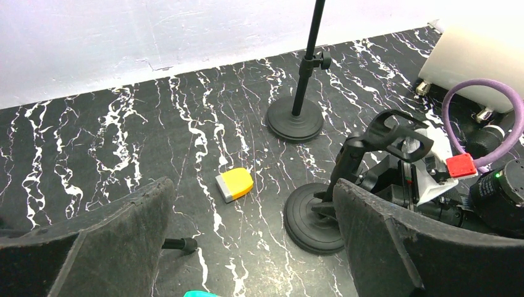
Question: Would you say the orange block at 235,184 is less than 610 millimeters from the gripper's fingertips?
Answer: yes

